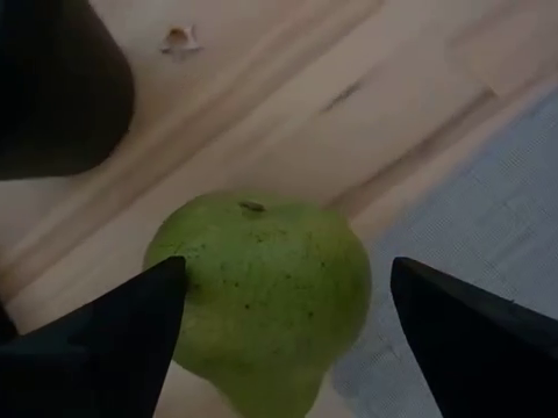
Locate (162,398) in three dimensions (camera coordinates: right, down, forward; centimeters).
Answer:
(-5.8, 9.5, 18.2)

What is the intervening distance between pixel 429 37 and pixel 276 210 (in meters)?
0.118

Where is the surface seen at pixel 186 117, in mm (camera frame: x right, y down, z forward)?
(-47, -46, 188)

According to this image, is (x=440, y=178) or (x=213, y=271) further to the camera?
(x=440, y=178)

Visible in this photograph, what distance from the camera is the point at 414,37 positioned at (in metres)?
0.177

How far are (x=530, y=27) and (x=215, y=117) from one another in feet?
0.486

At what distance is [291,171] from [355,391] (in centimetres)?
10.7

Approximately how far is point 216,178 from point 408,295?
0.375 ft

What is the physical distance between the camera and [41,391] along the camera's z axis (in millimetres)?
44

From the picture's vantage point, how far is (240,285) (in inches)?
4.26

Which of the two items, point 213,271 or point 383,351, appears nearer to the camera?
point 213,271

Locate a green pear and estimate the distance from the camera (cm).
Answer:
(264, 285), 10.8 cm

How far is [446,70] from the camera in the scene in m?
0.175

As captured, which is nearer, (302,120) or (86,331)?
(86,331)

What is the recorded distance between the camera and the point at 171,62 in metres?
0.190

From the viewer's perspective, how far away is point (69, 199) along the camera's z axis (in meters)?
0.194

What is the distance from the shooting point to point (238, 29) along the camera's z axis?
186 millimetres

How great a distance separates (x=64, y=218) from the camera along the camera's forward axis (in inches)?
7.62
